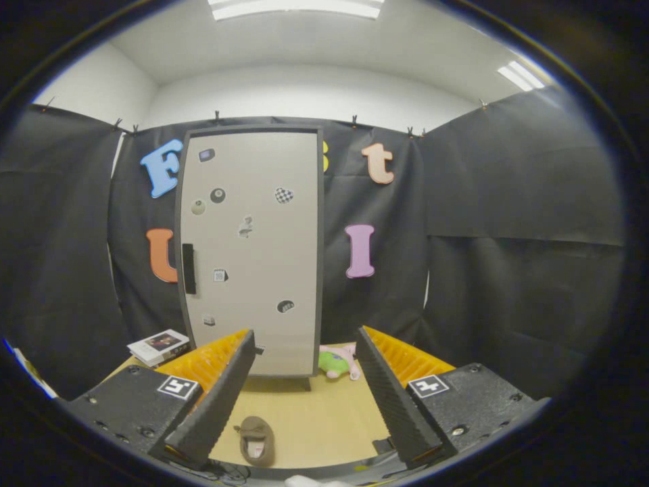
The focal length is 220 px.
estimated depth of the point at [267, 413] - 17.6 inches
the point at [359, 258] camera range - 45.0 inches
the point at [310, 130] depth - 21.8 inches
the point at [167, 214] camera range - 38.1 inches
